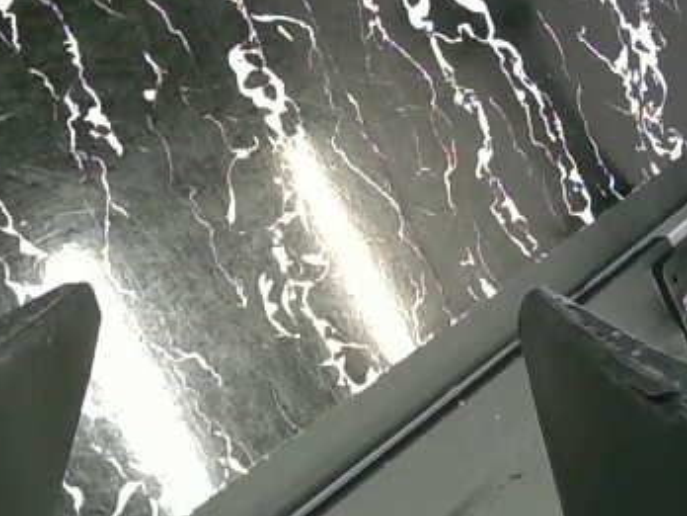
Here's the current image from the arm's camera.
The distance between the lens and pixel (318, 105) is 44.4cm.
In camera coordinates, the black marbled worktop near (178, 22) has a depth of 40.5cm.
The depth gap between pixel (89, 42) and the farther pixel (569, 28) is 17.3cm.
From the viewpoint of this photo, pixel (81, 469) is 36.4cm away.
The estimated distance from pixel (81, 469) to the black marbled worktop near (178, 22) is 23.2cm.
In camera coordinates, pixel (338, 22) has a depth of 45.6cm.
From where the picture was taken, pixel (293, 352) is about 42.3cm away.
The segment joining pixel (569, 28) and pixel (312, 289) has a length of 28.5cm.
